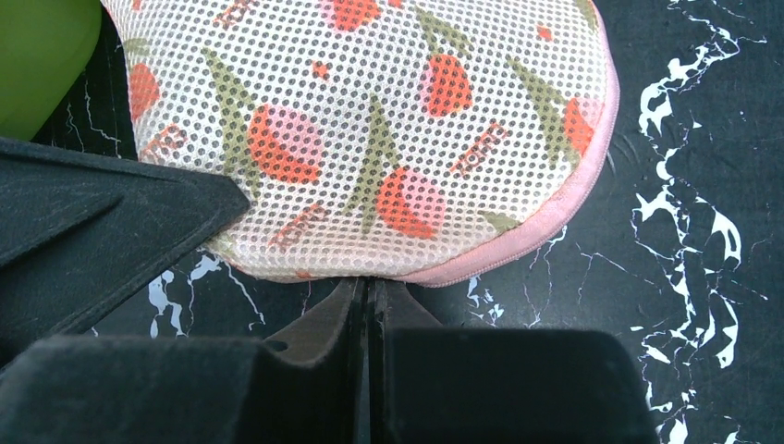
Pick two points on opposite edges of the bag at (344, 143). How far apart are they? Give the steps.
Actual size ≈ 15.4 cm
Edges: (137, 143), (608, 143)
Size in pixels = 608 − 137 = 471 px
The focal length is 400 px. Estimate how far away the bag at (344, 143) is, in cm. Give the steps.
Distance from the camera = focal length × actual size / size in pixels = 400 × 15.4 / 471 = 13.1 cm
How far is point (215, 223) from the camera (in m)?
0.122
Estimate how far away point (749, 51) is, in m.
0.202
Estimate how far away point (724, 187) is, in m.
0.201
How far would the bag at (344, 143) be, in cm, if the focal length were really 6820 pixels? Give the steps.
Distance from the camera = focal length × actual size / size in pixels = 6820 × 15.4 / 471 = 223.0 cm
